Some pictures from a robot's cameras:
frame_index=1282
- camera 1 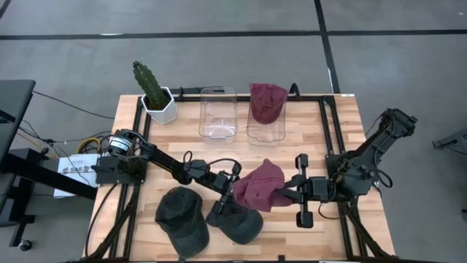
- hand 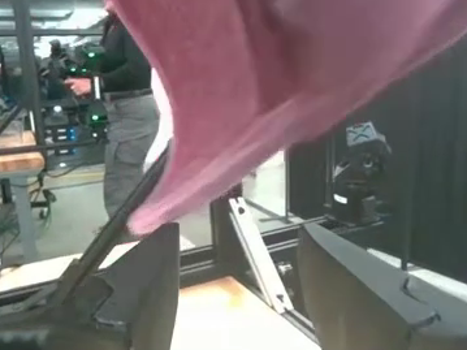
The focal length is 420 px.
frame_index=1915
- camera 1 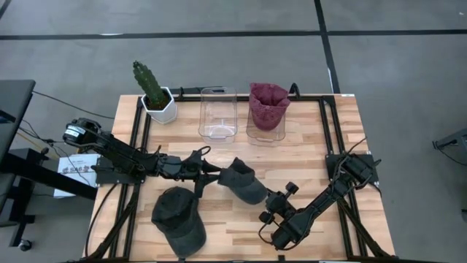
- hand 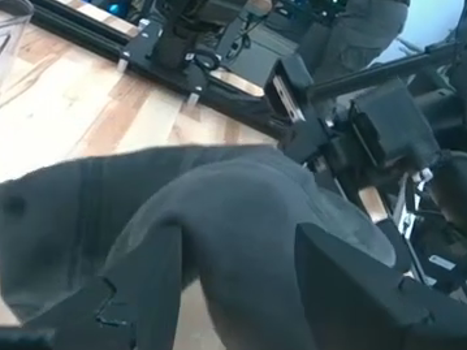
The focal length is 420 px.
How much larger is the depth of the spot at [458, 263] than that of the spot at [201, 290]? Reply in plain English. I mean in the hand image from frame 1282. The spot at [458, 263] is 1.55 metres farther back.
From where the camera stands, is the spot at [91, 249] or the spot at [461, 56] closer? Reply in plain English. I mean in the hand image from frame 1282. The spot at [91, 249] is in front.
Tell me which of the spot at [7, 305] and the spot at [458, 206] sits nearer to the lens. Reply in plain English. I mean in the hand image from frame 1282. Looks like the spot at [7, 305].
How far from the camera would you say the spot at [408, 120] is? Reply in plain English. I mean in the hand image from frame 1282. I'd estimate 2.17 metres.
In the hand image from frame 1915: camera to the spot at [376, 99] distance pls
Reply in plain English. 0.28 metres.
